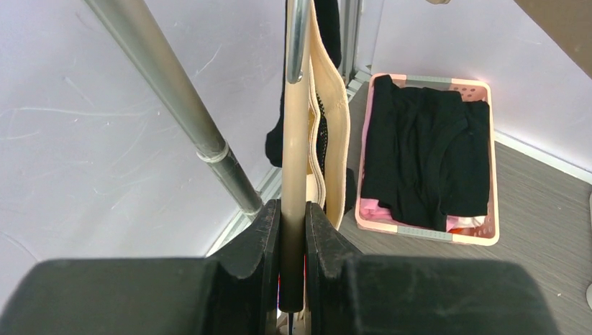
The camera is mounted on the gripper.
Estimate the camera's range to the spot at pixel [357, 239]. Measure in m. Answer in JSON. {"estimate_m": 0.551}
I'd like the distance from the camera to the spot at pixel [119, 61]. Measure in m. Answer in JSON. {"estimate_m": 0.270}
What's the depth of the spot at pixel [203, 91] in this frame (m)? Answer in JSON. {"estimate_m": 0.378}
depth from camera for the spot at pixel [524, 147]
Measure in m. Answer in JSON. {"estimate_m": 0.591}
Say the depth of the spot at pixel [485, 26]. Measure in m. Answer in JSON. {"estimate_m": 0.477}
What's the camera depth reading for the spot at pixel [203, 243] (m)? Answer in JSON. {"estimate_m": 0.583}
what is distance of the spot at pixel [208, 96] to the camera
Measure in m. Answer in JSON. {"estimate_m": 0.391}
